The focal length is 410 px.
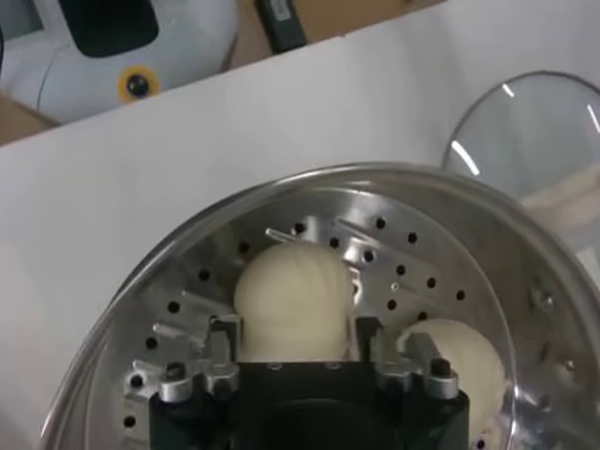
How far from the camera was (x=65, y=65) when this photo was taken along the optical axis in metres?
0.778

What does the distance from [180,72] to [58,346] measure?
660 mm

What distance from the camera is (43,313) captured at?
33.4 cm

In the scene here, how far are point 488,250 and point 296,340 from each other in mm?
139

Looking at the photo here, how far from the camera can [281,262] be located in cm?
23.1

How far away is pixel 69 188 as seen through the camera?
1.114 ft

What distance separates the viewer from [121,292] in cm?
15.1

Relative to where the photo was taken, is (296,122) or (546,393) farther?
(296,122)

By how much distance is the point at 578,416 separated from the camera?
0.245 metres

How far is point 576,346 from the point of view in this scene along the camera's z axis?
0.776 ft

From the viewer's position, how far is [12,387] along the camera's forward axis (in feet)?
1.076

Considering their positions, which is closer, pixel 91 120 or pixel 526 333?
pixel 526 333

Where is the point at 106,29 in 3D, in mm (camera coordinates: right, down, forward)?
(-387, -389, 788)

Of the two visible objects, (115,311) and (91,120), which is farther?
(91,120)

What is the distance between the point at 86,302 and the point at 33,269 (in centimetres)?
5.2

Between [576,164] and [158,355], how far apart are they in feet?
1.655

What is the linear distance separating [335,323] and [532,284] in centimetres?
12.5

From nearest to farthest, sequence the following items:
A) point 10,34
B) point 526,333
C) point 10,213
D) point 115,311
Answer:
point 115,311
point 526,333
point 10,213
point 10,34

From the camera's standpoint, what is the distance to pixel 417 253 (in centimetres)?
26.6

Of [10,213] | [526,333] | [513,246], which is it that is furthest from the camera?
[10,213]

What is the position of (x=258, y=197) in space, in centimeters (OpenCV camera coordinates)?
(-2.0, -1.3, 19.5)

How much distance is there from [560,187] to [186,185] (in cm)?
38.2

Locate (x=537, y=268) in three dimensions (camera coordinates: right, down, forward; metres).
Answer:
(0.135, 0.025, 0.239)
